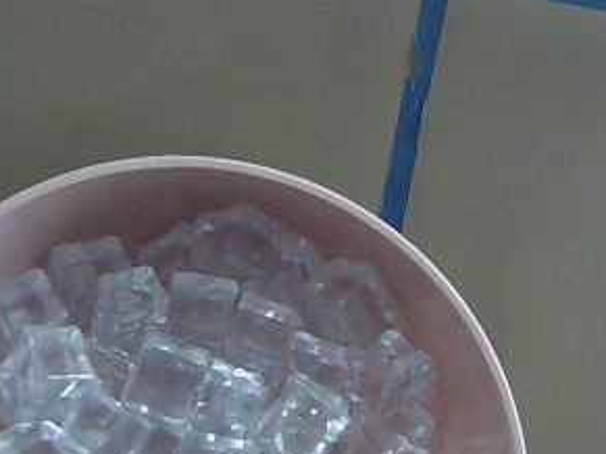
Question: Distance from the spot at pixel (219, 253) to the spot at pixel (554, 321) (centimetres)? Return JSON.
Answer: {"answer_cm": 13.6}

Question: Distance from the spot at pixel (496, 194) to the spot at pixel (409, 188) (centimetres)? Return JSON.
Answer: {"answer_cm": 3.4}

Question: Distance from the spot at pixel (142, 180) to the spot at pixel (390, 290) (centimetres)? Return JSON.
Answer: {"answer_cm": 9.1}

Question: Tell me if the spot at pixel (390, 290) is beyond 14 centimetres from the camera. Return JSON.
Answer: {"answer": true}

